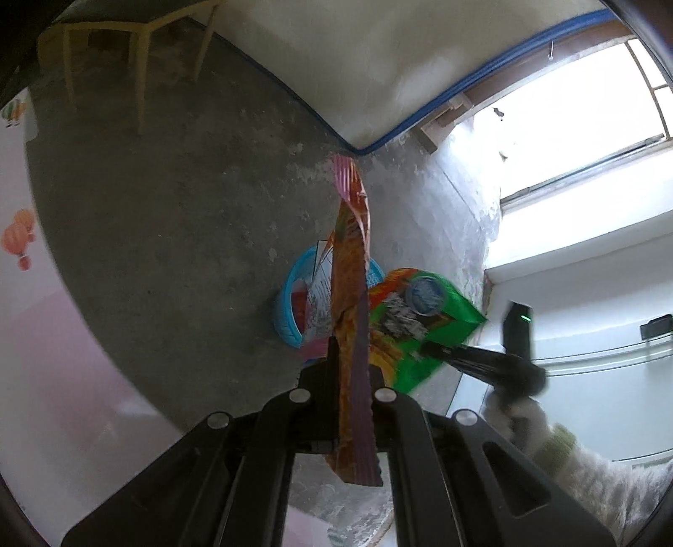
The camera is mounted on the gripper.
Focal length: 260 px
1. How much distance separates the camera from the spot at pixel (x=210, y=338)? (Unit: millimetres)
538 mm
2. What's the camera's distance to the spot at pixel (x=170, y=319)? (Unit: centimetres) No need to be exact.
50 cm
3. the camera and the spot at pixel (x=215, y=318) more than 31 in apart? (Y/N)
N
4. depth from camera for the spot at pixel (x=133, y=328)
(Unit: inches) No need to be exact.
17 in
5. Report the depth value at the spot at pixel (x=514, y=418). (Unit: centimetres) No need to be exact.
20 cm
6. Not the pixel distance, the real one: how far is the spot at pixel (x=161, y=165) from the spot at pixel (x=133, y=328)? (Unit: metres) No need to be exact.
0.43 m
